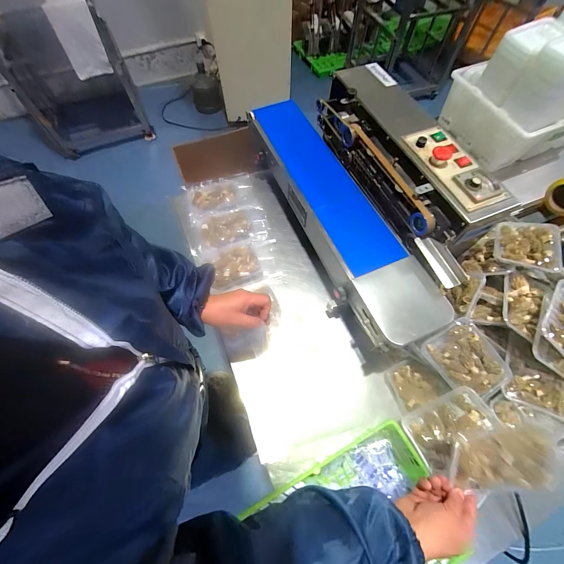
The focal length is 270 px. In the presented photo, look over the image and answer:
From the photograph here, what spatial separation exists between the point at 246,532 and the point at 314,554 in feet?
0.248

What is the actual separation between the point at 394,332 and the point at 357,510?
0.283 m

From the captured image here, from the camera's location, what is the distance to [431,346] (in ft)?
1.827

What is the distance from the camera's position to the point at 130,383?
19.2 cm

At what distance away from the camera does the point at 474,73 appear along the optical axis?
906 mm

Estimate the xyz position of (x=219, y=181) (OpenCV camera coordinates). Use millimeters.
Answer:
(-204, -326, 873)

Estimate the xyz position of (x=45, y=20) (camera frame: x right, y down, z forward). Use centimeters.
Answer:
(-149.6, -165.3, 169.9)

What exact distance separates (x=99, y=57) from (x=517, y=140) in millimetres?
2260

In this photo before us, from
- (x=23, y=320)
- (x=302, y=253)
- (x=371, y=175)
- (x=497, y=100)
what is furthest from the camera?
(x=497, y=100)

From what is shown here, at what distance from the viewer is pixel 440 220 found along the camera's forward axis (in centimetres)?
54.6

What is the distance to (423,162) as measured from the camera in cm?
59.1

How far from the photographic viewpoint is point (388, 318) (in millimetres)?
531

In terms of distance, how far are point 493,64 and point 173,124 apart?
2393mm

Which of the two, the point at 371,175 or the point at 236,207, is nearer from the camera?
the point at 371,175

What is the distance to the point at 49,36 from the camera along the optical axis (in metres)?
1.780

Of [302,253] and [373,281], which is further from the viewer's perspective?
[302,253]

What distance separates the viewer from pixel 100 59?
1686mm

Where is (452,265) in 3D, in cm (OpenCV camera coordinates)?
(35.1, -3.4, 55.3)

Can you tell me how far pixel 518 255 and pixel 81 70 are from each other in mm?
2603

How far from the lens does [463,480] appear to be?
1.330 feet

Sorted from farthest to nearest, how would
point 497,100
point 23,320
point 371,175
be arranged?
point 497,100 → point 371,175 → point 23,320

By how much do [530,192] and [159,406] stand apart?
1503mm

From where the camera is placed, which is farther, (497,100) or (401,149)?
(497,100)
